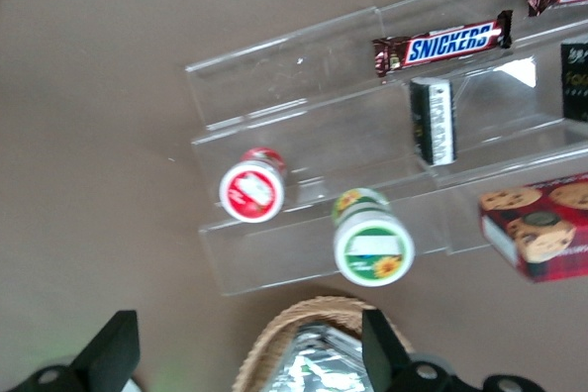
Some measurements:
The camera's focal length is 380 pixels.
What's the remaining forward stroke to the matching red-lidded canister seen at 251,191? Tell me briefly. -> Approximately 19 centimeters.
Can you confirm the jaws are lined up with the matching red-lidded canister seen at 251,191 to within 1 centimeter? -> No.
